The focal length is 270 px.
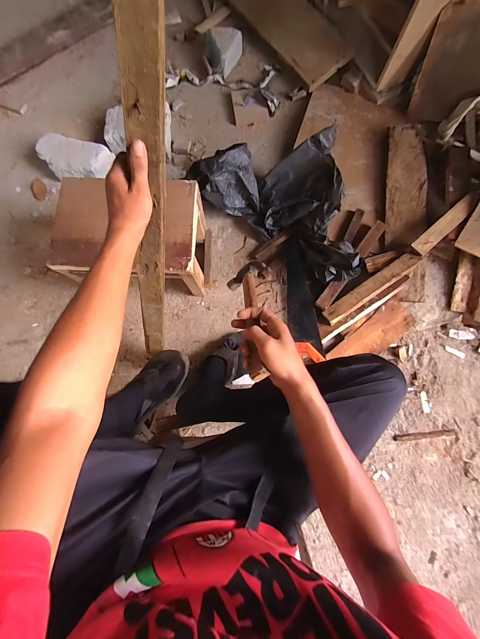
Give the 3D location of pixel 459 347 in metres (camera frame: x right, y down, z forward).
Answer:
(0.651, 0.083, 0.791)

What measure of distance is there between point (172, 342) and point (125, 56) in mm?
600

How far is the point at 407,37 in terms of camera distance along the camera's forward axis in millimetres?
771

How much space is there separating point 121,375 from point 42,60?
45.26 inches

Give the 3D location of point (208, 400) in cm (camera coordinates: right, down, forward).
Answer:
(-7.7, 19.6, 64.5)

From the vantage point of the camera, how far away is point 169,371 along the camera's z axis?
1.982 ft

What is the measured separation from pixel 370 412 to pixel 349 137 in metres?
0.86

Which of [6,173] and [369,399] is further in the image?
[6,173]

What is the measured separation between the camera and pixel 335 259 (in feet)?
2.10

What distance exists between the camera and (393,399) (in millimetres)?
483

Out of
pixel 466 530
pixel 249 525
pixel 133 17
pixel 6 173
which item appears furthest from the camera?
pixel 6 173

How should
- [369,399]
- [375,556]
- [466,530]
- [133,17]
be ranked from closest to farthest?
[133,17]
[375,556]
[369,399]
[466,530]

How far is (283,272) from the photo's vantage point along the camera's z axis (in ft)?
2.61

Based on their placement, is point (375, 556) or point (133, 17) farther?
point (375, 556)

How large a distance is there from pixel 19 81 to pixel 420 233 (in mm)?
1413

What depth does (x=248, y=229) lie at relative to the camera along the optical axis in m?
0.83

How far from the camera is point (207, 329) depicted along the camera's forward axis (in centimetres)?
77.6

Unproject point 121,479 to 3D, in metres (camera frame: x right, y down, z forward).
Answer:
(-0.148, 0.201, 0.334)

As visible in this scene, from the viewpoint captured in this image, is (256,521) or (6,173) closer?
(256,521)

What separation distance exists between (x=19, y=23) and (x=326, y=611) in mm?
1953

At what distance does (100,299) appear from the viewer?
1.044ft

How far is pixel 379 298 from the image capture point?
2.443ft

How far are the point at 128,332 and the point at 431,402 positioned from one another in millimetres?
898
